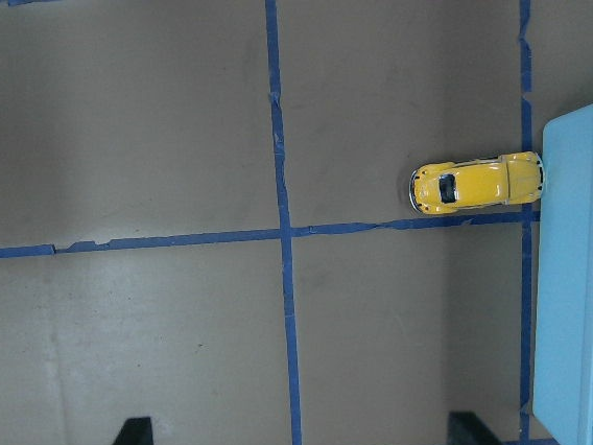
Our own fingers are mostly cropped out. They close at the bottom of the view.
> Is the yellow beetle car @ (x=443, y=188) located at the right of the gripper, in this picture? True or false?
true
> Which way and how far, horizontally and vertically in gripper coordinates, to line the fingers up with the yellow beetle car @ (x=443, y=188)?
right: 15.4 cm, then up: 8.3 cm
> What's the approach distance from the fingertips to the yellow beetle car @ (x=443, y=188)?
29.6 cm
